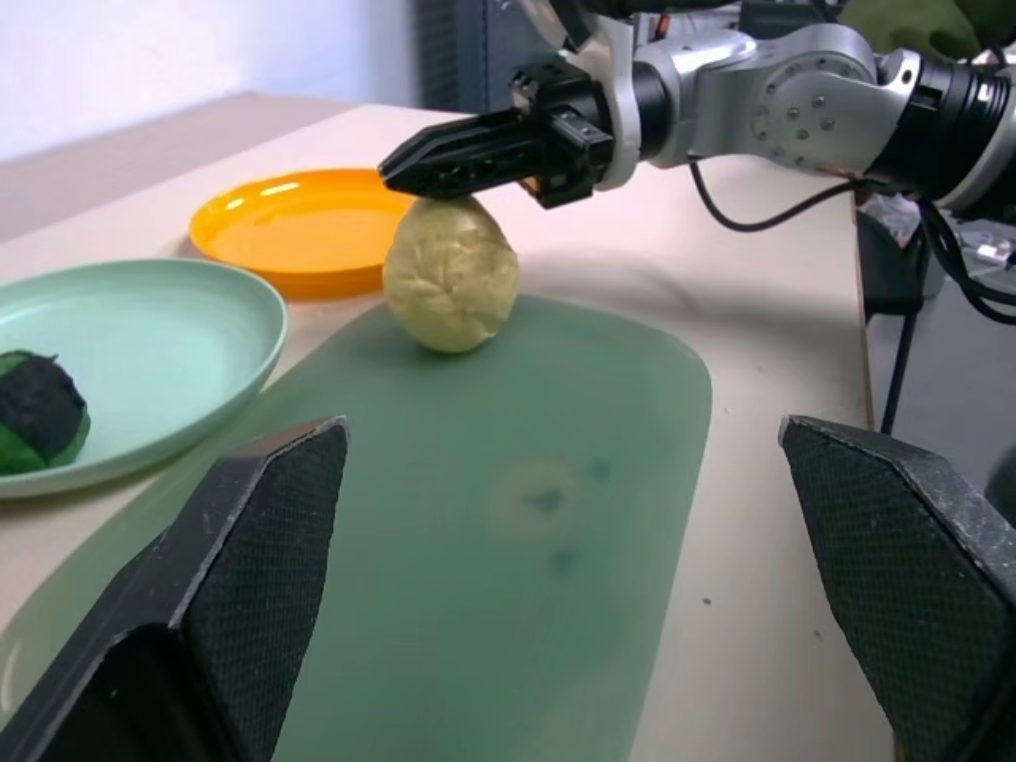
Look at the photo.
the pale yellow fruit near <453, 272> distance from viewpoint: 0.312 meters.
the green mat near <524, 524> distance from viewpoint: 0.249 meters.
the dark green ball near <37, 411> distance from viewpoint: 0.246 meters.
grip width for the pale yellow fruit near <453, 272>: 0.070 meters.
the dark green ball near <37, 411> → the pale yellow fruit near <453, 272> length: 0.185 meters.
